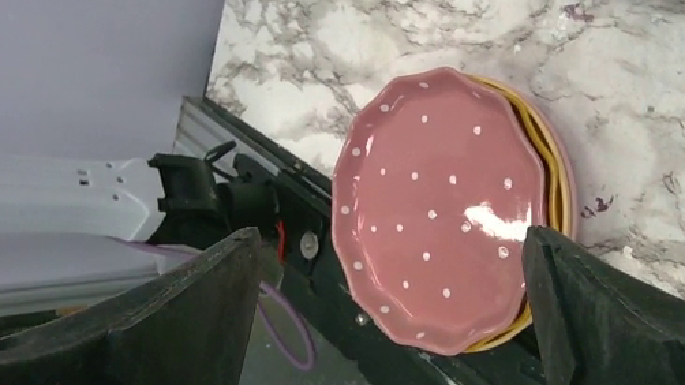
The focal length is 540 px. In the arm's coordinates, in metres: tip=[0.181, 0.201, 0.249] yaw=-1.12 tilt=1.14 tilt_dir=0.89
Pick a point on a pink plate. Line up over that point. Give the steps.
Pink plate: pixel (441, 172)
Where the gripper would land: (679, 225)
Error right in the image ≈ -0.144 m
Error up in the image ≈ 0.040 m
Image right, in the arm's axes = (cos(yaw), sin(yaw)) = (cos(-1.12), sin(-1.12)) = (0.436, -0.900)
Image up, in the arm's axes = (-sin(yaw), cos(yaw)) = (0.900, 0.436)
Move = error right × image right + error up × image up = -0.144 × (0.436, -0.900) + 0.040 × (0.900, 0.436) = (-0.027, 0.147) m
Goal = tip + move = (0.181, 0.201) + (-0.027, 0.147) = (0.154, 0.348) m
Distance to move = √((-0.027)² + 0.147²) = 0.149 m
Lined up already (within 0.02 m)? 0.149 ≥ 0.02, so no
